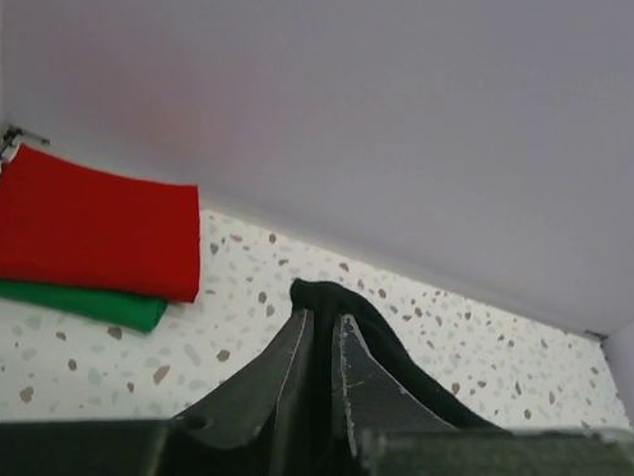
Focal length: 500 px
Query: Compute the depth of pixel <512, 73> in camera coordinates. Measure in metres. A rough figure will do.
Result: 0.62 metres, roughly.
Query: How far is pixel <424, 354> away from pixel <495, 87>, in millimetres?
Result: 413 millimetres
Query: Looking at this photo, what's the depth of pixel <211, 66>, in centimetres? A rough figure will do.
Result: Around 65 centimetres.
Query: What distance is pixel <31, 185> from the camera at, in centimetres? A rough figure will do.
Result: Pixel <31, 185> sits about 62 centimetres away.
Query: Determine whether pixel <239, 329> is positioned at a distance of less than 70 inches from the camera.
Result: Yes
